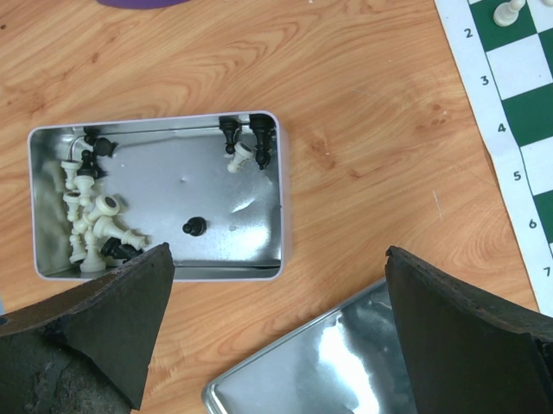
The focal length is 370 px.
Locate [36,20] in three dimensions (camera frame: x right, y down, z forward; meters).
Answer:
(-0.210, -0.164, 0.328)

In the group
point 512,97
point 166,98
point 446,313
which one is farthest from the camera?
point 166,98

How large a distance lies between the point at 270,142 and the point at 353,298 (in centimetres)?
13.8

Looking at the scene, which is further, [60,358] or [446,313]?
[446,313]

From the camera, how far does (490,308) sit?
0.281 feet

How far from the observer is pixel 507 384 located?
0.227 ft

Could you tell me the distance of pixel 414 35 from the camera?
0.278m

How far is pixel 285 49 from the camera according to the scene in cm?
29.4

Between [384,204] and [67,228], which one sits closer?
[384,204]

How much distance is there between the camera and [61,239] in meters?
0.316

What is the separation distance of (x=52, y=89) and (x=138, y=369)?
1.002 feet

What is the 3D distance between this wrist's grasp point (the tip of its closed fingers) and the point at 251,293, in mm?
166

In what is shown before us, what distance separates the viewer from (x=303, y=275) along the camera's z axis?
0.979 ft

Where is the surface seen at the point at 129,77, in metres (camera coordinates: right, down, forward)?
(-0.124, -0.110, 0.317)

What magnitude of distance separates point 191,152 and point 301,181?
0.095 m

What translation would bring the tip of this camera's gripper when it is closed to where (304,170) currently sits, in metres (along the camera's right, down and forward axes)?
(0.021, -0.048, 0.146)

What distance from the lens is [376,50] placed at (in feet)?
0.929

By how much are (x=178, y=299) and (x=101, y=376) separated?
0.233m

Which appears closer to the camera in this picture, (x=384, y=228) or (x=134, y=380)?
(x=134, y=380)

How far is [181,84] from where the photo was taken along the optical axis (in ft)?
1.016

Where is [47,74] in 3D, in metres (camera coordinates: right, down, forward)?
(-0.201, -0.116, 0.329)

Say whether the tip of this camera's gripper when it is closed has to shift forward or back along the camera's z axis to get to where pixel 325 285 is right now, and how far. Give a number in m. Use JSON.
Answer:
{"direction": "forward", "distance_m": 0.146}

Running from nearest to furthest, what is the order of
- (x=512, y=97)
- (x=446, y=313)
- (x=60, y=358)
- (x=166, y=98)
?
(x=60, y=358), (x=446, y=313), (x=512, y=97), (x=166, y=98)

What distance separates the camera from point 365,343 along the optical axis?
0.291 meters

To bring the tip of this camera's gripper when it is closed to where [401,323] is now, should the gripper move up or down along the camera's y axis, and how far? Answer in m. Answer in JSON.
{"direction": "down", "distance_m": 0.022}

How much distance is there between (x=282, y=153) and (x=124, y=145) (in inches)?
5.80

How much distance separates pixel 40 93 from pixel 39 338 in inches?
13.18
